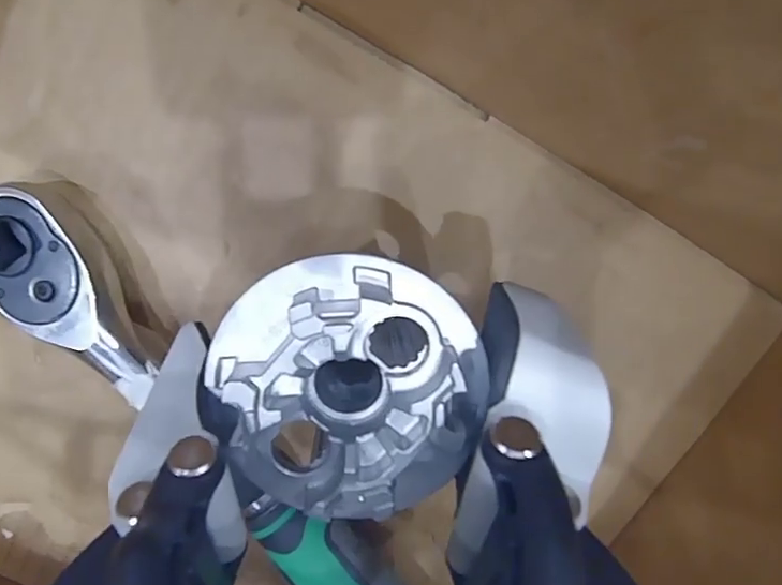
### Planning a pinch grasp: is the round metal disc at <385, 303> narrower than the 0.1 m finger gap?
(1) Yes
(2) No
1

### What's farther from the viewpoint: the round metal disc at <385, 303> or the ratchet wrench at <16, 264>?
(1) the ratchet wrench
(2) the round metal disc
1

